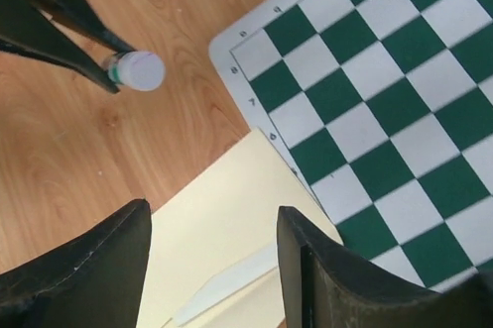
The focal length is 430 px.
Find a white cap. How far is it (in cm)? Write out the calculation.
Location: (141, 68)
Endpoints: (140, 52), (140, 90)
Span in pixels = 90 − 52 = 38 px
Physical span ≈ 1.9 cm
Depth = focal length × physical span ÷ span in pixels = 430 × 1.9 ÷ 38 = 21.5 cm
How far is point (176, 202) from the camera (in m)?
0.399
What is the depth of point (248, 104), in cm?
38.7
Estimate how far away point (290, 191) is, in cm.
36.1
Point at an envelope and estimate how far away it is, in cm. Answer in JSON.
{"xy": [210, 306], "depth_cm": 37.2}
